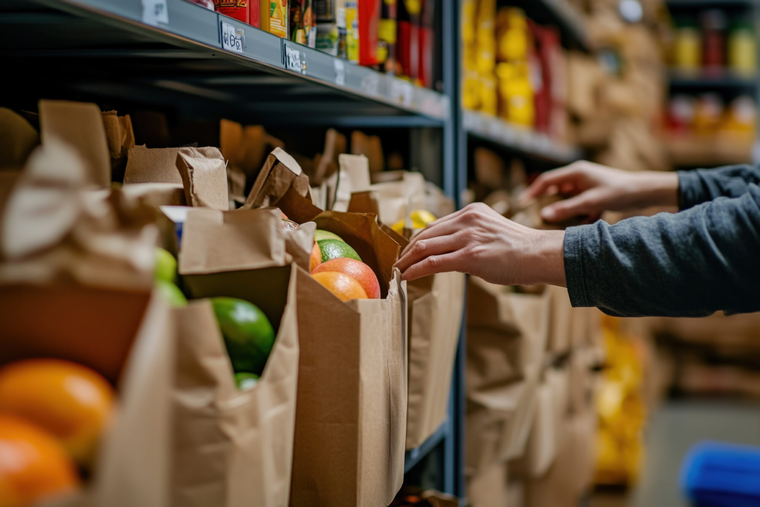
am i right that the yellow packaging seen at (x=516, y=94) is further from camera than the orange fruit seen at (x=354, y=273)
Yes.
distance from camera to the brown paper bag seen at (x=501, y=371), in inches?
The z-distance from the camera to the brown paper bag seen at (x=501, y=371) is 67.5 inches.
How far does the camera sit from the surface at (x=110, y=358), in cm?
The distance from the camera to the surface at (x=110, y=358) is 92.0 centimeters.
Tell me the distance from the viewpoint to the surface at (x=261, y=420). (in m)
The camera sees the surface at (x=261, y=420) at a depth of 1.009 meters.
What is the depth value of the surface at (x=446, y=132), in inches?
The camera sees the surface at (x=446, y=132) at a depth of 69.0 inches.
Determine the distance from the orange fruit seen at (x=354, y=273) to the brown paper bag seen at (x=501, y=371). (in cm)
A string stretched from the orange fruit seen at (x=354, y=273) to the brown paper bag seen at (x=501, y=371) would measure 56.6 centimeters.
